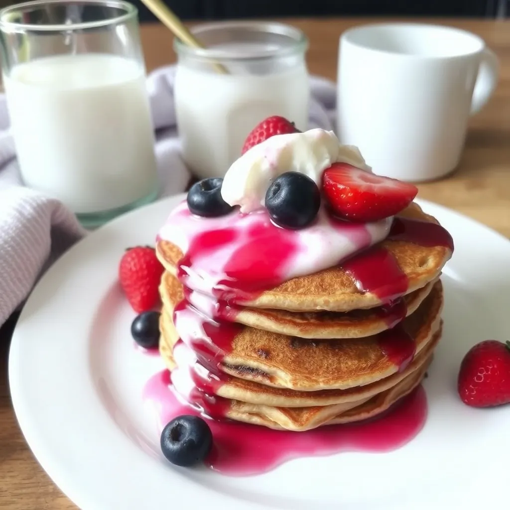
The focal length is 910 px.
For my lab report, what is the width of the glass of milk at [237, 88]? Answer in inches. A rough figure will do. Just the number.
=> 3
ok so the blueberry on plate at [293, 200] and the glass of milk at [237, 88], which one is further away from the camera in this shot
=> glass of milk
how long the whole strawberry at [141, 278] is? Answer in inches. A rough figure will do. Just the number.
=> 1
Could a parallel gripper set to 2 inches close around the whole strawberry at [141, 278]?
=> Yes.
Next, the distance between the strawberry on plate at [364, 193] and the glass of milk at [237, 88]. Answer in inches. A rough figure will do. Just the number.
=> 6
